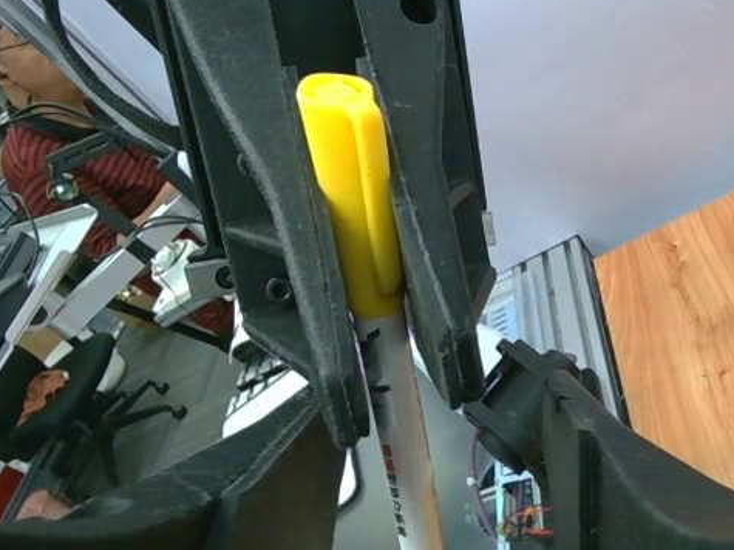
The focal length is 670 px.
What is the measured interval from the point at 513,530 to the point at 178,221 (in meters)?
0.48

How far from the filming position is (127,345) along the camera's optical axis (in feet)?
14.54

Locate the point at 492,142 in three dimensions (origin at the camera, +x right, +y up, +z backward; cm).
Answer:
(13.6, 14.2, -71.0)

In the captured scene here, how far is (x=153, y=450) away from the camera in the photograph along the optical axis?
3164 millimetres

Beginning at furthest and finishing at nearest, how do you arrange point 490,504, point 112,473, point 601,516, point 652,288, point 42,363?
point 42,363, point 112,473, point 652,288, point 490,504, point 601,516

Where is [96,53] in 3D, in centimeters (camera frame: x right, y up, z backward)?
(-25.4, 21.2, -69.0)

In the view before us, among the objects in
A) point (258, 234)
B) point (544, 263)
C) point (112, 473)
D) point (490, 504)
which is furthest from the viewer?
point (112, 473)

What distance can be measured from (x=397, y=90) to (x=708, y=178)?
68.6 centimetres

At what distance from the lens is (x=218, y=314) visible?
176.8 centimetres

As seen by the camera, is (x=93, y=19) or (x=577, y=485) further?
(x=93, y=19)

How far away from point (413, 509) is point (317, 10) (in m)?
0.11

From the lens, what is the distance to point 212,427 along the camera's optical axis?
9.623 feet

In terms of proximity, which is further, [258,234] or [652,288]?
[652,288]

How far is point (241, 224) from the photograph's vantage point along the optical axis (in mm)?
155

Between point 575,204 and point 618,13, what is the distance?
0.716 feet

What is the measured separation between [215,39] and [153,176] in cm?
163.3

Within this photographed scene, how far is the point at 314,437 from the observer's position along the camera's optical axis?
11.7 centimetres

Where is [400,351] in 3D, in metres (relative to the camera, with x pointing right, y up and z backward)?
(0.006, -0.014, -0.120)

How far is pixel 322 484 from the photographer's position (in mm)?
122

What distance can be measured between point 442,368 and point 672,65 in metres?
0.64

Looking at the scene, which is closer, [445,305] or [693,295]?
[445,305]

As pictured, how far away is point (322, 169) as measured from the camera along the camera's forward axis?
0.11m

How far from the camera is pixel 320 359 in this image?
0.10 meters
